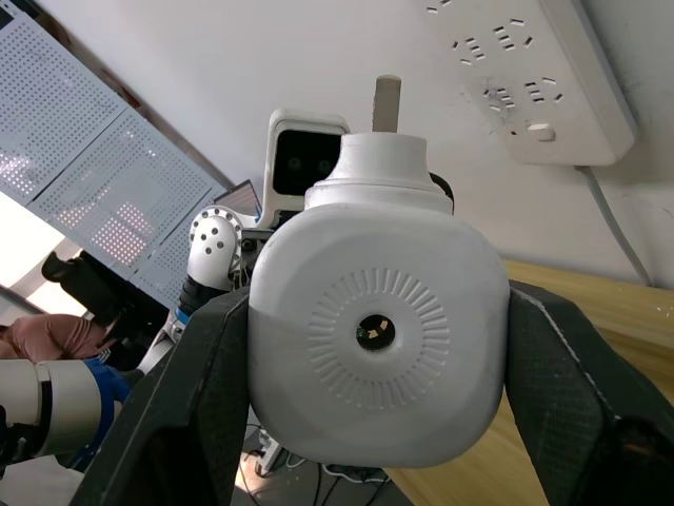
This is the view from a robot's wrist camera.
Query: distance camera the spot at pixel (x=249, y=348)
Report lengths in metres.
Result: The spot at pixel (x=249, y=348) sits about 0.089 metres away.
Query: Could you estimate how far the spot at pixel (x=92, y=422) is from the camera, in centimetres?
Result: Maybe 30.5 centimetres.
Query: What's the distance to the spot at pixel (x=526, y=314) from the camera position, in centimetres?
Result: That's 8.3 centimetres.
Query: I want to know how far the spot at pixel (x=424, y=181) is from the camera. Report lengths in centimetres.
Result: 9.8 centimetres or so.
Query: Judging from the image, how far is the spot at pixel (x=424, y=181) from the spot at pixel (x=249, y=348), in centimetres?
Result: ~5.5 centimetres
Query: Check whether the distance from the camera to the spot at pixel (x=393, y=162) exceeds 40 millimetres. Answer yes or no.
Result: yes
